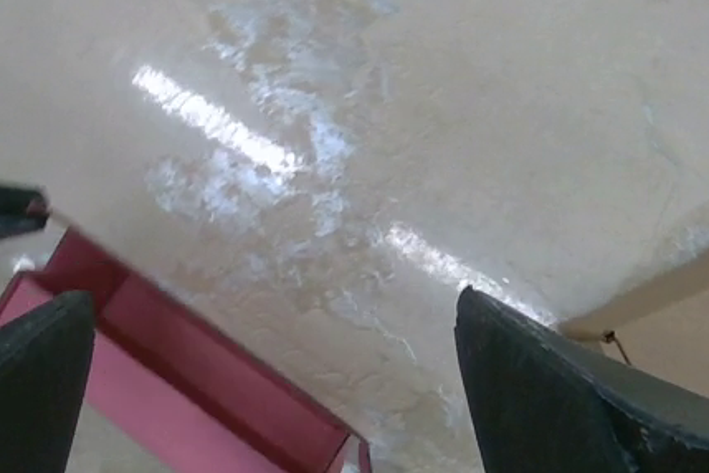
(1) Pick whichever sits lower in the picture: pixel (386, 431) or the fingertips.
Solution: pixel (386, 431)
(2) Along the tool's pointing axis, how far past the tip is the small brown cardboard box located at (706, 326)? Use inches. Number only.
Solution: 1.1
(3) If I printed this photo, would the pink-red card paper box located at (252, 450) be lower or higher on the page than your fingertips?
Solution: lower
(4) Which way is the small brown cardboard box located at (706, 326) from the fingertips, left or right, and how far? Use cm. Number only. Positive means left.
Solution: -14.4
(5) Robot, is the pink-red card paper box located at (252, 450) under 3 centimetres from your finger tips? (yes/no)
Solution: no
